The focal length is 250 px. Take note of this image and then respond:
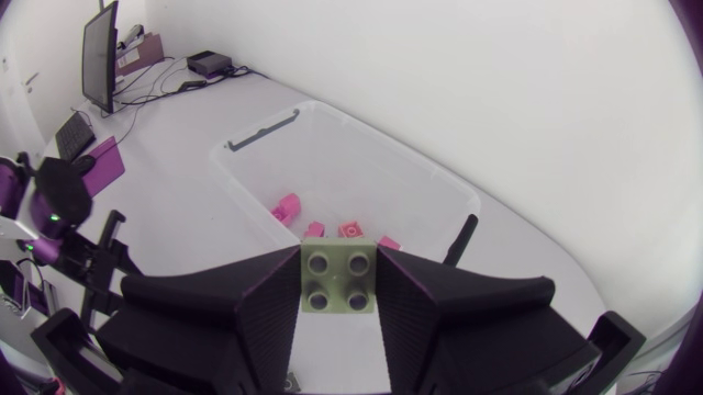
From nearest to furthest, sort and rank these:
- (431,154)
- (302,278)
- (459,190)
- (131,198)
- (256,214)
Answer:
(302,278) → (256,214) → (459,190) → (131,198) → (431,154)

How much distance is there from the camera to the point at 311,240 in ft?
0.326

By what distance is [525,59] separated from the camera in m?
0.324

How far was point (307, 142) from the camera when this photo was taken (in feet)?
1.293

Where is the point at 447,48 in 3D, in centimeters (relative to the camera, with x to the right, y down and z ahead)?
(21.3, -27.5, 41.7)

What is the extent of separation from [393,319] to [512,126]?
1.658ft

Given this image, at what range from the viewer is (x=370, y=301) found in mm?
95

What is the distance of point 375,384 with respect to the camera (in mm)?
252

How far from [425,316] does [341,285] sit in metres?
0.055

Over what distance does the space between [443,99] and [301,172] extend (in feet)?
1.116

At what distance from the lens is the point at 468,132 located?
491 millimetres

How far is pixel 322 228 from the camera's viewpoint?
384 mm

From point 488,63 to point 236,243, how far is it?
0.564 meters

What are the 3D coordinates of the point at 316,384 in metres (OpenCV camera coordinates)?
(-0.032, 0.260, 0.247)

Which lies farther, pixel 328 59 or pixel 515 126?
pixel 328 59

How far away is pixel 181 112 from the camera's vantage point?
0.634 m

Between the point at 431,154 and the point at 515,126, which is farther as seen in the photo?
the point at 431,154
